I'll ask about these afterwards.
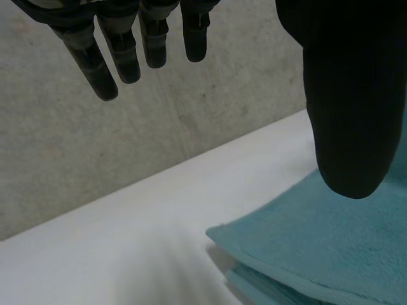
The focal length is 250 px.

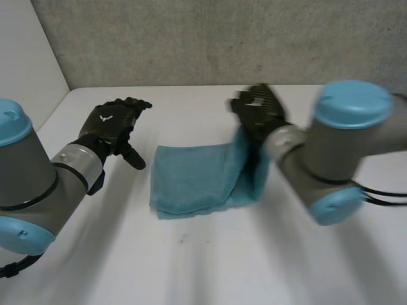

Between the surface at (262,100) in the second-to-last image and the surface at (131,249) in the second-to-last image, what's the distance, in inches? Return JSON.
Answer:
{"answer_in": 23.2}
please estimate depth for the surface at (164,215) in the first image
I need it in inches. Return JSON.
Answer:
{"answer_in": 17.1}
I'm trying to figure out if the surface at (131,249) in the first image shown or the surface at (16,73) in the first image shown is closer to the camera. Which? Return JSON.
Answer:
{"answer": "surface at (131,249) in the first image shown"}
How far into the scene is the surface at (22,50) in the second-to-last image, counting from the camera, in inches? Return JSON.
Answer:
{"answer_in": 20.4}
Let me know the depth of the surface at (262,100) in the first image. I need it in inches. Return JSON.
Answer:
{"answer_in": 30.5}
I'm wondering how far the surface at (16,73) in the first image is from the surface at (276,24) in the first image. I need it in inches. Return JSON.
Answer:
{"answer_in": 27.3}
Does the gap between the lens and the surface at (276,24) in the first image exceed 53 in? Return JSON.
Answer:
{"answer": false}
